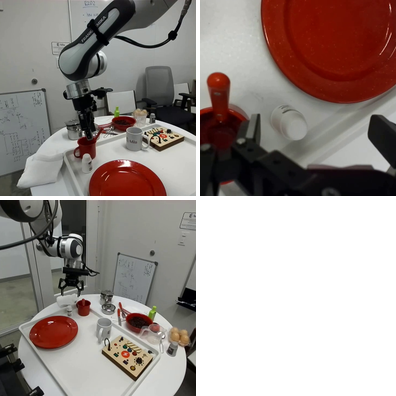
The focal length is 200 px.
Q1. Of the two, the spot at (353,105) and the shaker @ (289,123), which one is farther back?
A1. spot at (353,105)

Q2. What's the z-distance of the spot at (268,159) from the camera (centimeters)? Round it.
A2. 9

Q3. Which is closer to the camera if you compare the spot at (259,101) and the spot at (220,103)?
A3. spot at (220,103)

Q4. how far is it the spot at (281,149) to the shaker @ (289,123)
[centimeters] Round it.
A4. 9

Q5. In this picture, how far from the camera is the spot at (281,149) (centimeters)? Round it.
A5. 32

